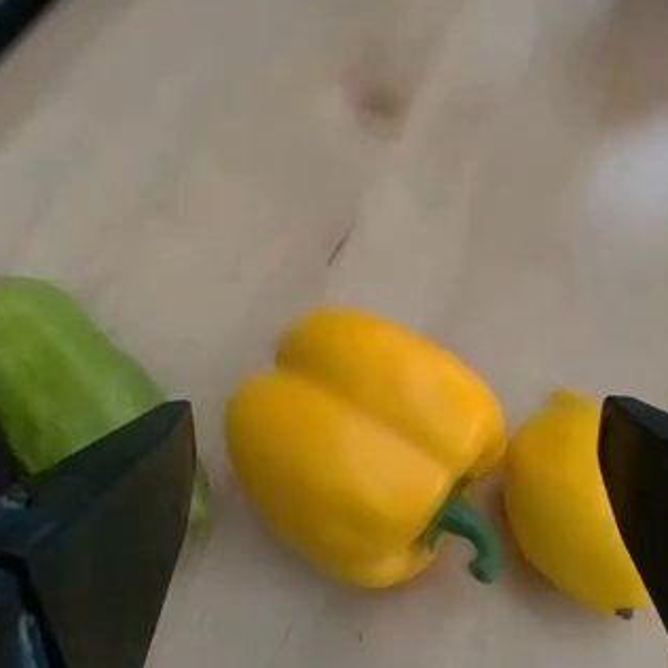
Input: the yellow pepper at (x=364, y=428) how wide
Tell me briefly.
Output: The real width of the yellow pepper at (x=364, y=428) is roughly 8.2 cm.
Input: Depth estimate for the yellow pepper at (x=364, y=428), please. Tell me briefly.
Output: The camera is separated from the yellow pepper at (x=364, y=428) by 19.2 cm.
